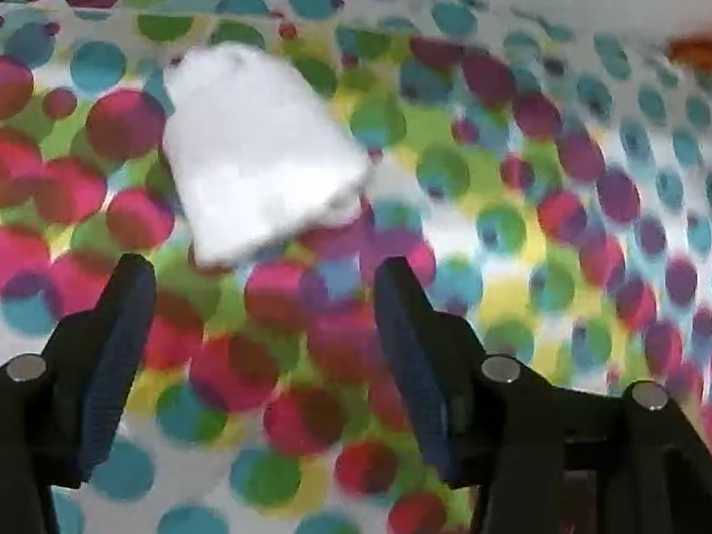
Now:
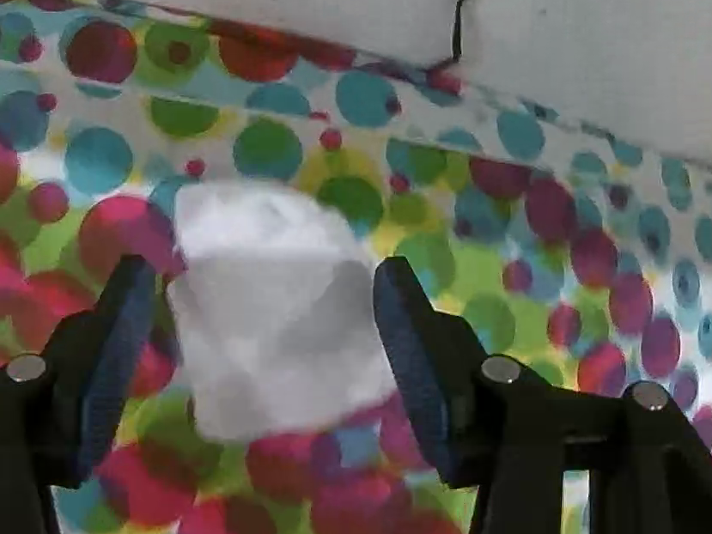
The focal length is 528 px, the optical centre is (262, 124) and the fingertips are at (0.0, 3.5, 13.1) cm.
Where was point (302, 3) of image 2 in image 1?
out of view
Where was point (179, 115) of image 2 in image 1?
[161, 25]
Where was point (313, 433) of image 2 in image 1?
[301, 264]
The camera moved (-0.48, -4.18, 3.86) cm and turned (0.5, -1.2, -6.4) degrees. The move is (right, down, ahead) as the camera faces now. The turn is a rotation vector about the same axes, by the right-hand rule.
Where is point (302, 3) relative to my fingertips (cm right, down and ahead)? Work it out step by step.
Same point in image 1: out of view, so can't triangulate
Estimated depth ~ 18.7 cm
Right of the camera = (x - centre x) * depth / focal length = (302 - 262) * 18.7 / 528 = 1.4 cm
Down from the camera = (y - centre y) * depth / focal length = (3 - 124) * 18.7 / 528 = -4.3 cm
Offset = (right, down, depth) - fingertips = (1.4, -4.3, 18.7) - (0.0, 3.5, 13.1) = (1.4, -7.8, 5.6) cm
Between the fingers? no
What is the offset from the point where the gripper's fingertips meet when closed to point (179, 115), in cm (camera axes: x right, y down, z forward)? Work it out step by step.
Same point in image 1: (161, 25)
Lens distortion: small
Without the rotation = (161, 25) rotated by (-0.5, 1.2, 6.4) degrees = (184, 20)
Parallax in y = 20 - 115 = -95 px
Pixels from centre = 20 - 124 = -104 px
Depth = (focal length * move down - pixels from centre * move ahead) / parallax = (528 * (-4.18) - (-104) * 3.86) / (-95) = (-2207.04 - (-401.44)) / (-95) = -1805.6 / (-95) = 19.0 cm
Right of the camera = (x - centre x) * depth / focal length = (179 - 262) * 19.0 / 528 = -3.0 cm
Down from the camera = (y - centre y) * depth / focal length = (115 - 124) * 19.0 / 528 = -0.3 cm
Offset = (right, down, depth) - fingertips = (-3.0, -0.3, 19.0) - (0.0, 3.5, 13.1) = (-3.0, -3.8, 5.9) cm
Between the fingers? no
